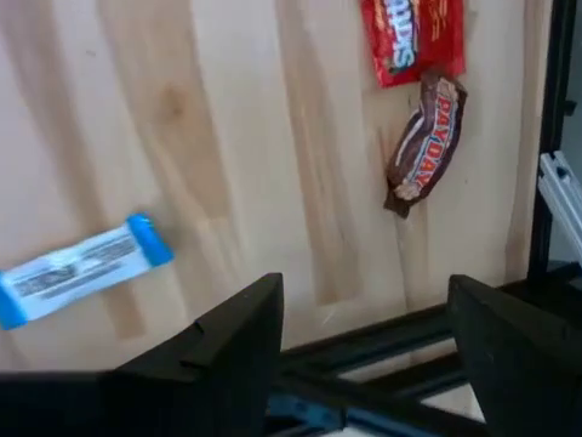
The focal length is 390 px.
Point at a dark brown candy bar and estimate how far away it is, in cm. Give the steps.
Position in the image: (421, 158)
Opposite edges: (399, 215), (451, 80)
Span in the image = sqrt((451 - 399)^2 + (215 - 80)^2) = 145 px
Actual span: about 9.0 cm
Depth = focal length * actual span / span in the image = 390 * 9.0 / 145 = 24.2 cm
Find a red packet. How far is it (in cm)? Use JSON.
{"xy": [414, 26], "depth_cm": 22.9}
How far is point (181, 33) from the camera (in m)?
0.205
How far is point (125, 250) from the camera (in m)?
0.224
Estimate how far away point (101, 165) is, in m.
0.215
